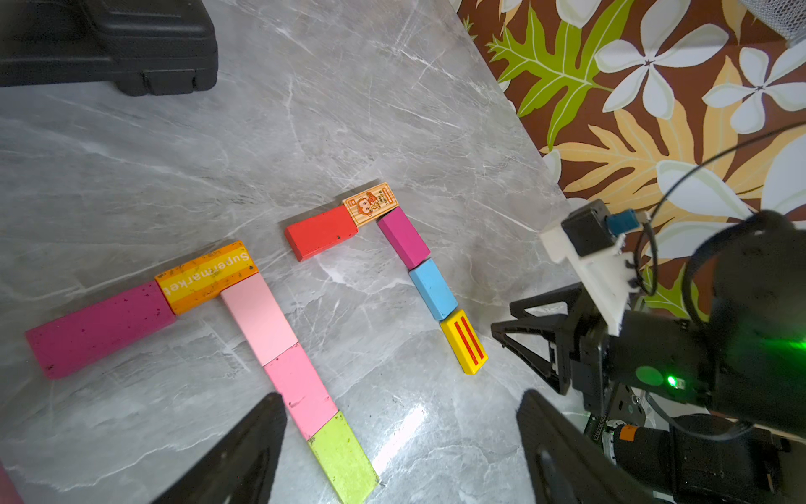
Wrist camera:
[request] the magenta block less than 100 millimetres from the end effector fingertips
[reply] Nope
